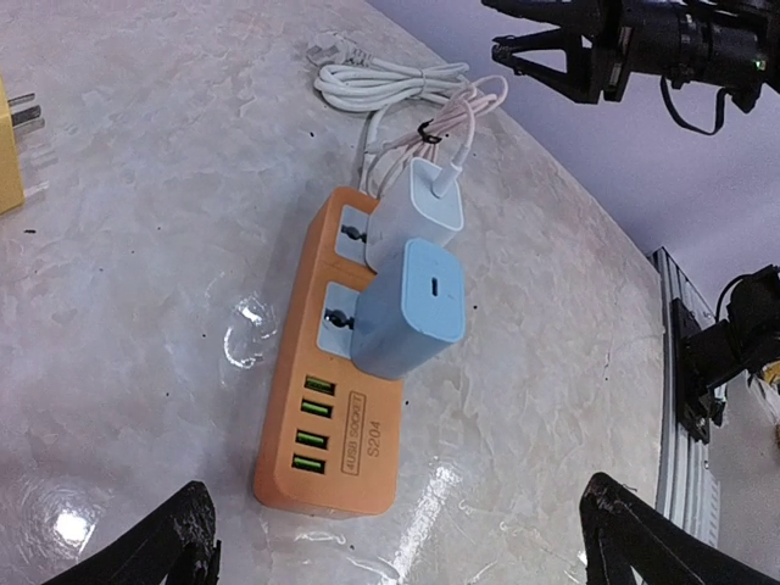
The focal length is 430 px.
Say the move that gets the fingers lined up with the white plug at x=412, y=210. Approximately 8 mm to the right and 40 mm up.
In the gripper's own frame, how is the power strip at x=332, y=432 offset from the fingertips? Measured from the fingertips in the gripper frame, the power strip at x=332, y=432 lies 23 mm to the left, 28 mm down and 54 mm forward.
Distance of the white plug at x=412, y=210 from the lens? Its depth is about 177 mm.
